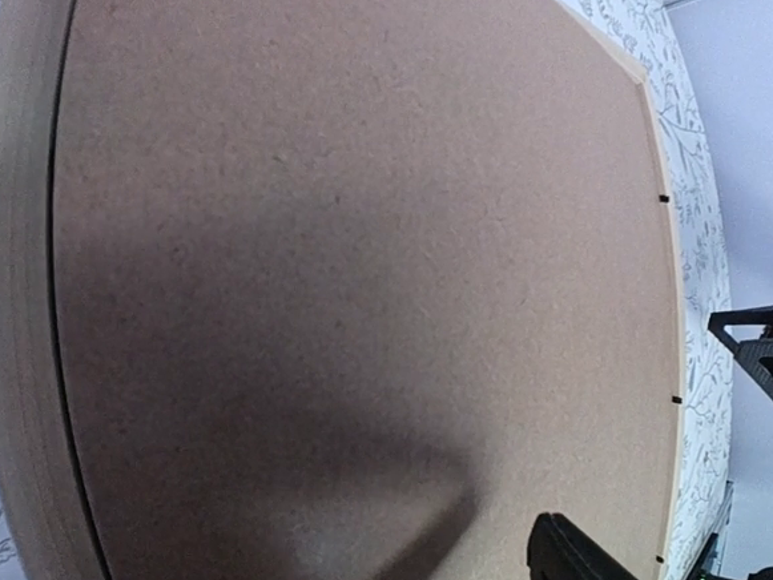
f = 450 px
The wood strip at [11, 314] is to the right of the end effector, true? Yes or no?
no
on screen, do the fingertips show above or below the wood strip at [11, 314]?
below
